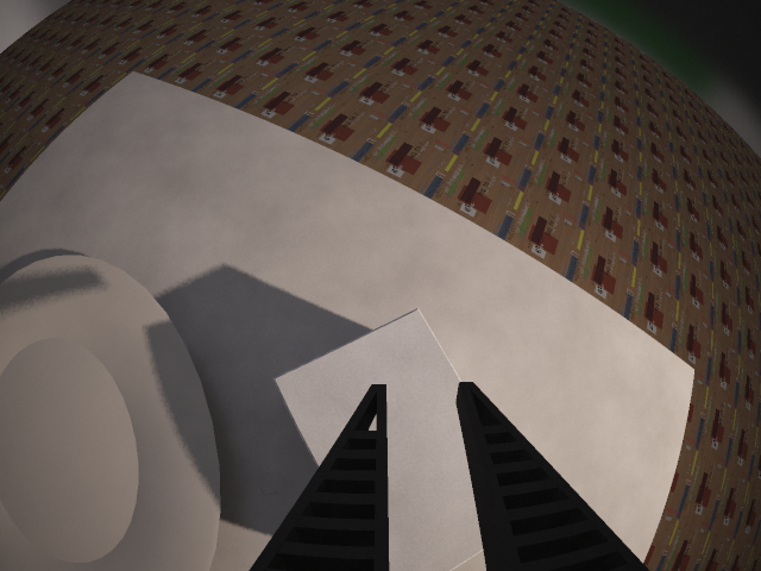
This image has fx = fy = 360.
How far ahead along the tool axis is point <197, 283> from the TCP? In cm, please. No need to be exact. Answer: about 10 cm
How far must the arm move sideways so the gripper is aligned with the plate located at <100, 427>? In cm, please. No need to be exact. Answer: left: 16 cm
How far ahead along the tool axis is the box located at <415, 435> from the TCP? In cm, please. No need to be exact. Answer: about 2 cm
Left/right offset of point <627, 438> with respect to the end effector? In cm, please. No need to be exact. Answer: right: 15 cm
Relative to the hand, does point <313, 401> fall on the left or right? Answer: left
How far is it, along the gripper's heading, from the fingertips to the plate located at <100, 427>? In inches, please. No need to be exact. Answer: about 1 in
